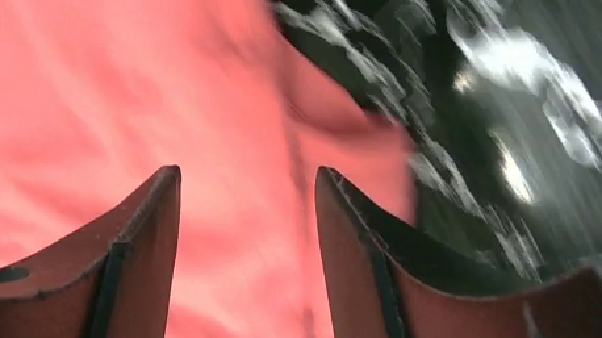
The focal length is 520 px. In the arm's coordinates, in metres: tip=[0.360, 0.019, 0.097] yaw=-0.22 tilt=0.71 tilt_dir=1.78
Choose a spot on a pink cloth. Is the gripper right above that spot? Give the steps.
Pink cloth: pixel (87, 42)
Going straight down, the gripper lands at: (308, 118)
Offset right in the image ≈ -0.108 m
Offset up in the image ≈ 0.029 m
Image right, in the arm's axes = (cos(yaw), sin(yaw)) = (cos(-0.22), sin(-0.22)) = (0.976, -0.218)
Image up, in the arm's axes = (-sin(yaw), cos(yaw)) = (0.218, 0.976)
Move = offset right × image right + offset up × image up = -0.108 × (0.976, -0.218) + 0.029 × (0.218, 0.976) = (-0.099, 0.052) m
Target = tip + move = (0.360, 0.019) + (-0.099, 0.052) = (0.261, 0.071) m
Distance to move = √((-0.099)² + 0.052²) = 0.112 m
Lined up (within 0.02 m)? 0.112 ≥ 0.02, so no
